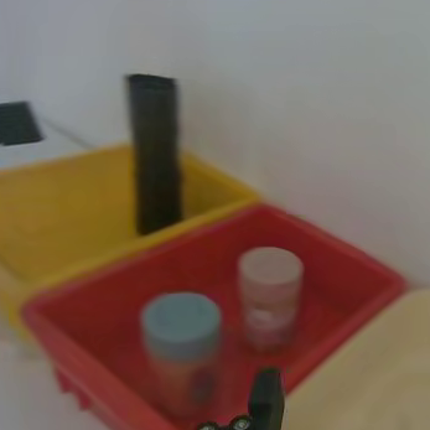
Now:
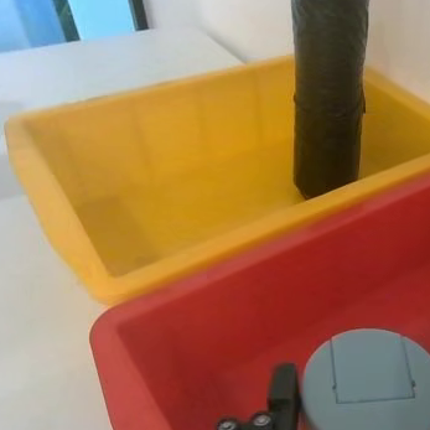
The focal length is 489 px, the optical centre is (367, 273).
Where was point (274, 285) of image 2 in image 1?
[131, 285]
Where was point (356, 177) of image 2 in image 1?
[180, 220]
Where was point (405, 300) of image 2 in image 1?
[220, 296]
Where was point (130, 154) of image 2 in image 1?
[2, 216]
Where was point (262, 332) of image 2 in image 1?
[124, 318]
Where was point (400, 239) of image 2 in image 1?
[212, 257]
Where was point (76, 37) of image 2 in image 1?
out of view
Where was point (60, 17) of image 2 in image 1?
out of view
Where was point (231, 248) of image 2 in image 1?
[102, 263]
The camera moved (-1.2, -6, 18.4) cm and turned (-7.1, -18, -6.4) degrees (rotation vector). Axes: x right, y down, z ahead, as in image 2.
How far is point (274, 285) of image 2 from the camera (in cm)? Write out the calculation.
Same point in image 1: (131, 285)
Lens distortion: small
With the camera's turn undone = (131, 285) rotated by (7.1, 18, 6.4) degrees = (303, 209)
Shift in y = 209 - 285 = -76 px
Pixels from centre = 209 - 273 = -64 px
Depth = (focal length * move down - pixels from centre * move ahead) / shift = (489 * (-6) - (-64) * 18.4) / (-76) = (-2934 - (-1177.6)) / (-76) = -1756.4 / (-76) = 23.1 cm
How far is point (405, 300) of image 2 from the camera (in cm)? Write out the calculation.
Same point in image 1: (220, 296)
Lens distortion: small
With the camera's turn undone = (220, 296) rotated by (7.1, 18, 6.4) degrees = (379, 228)
Shift in y = 228 - 300 = -72 px
Pixels from centre = 228 - 273 = -45 px
Depth = (focal length * move down - pixels from centre * move ahead) / shift = (489 * (-6) - (-45) * 18.4) / (-72) = (-2934 - (-828)) / (-72) = -2106 / (-72) = 29.2 cm
